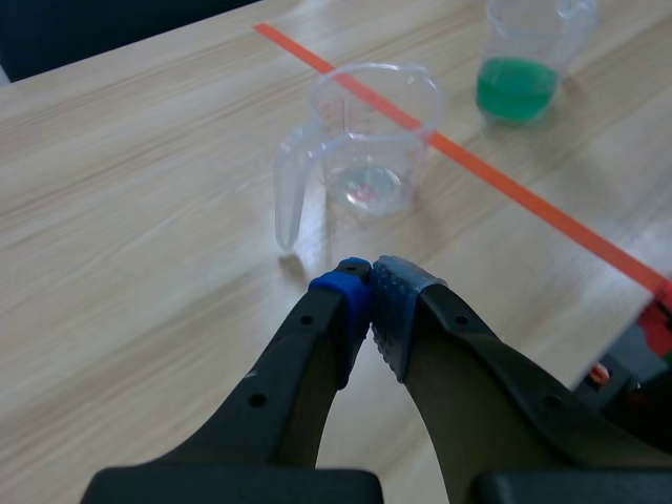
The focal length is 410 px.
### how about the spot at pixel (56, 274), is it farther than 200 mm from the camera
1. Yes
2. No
1.

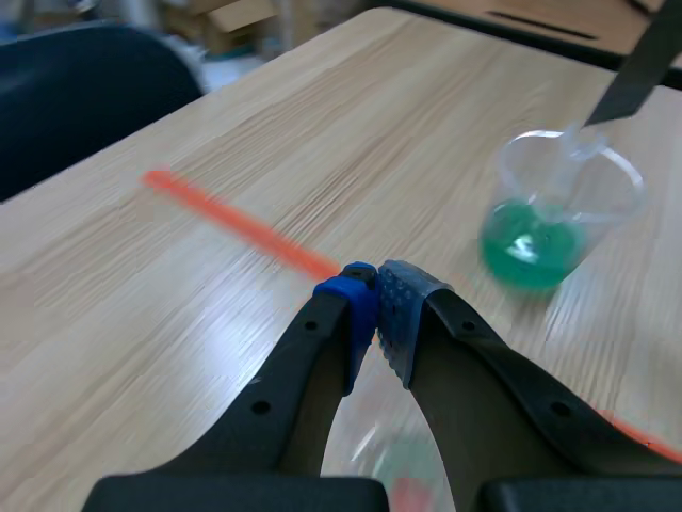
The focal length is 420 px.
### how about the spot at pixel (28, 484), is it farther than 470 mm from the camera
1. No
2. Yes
1.

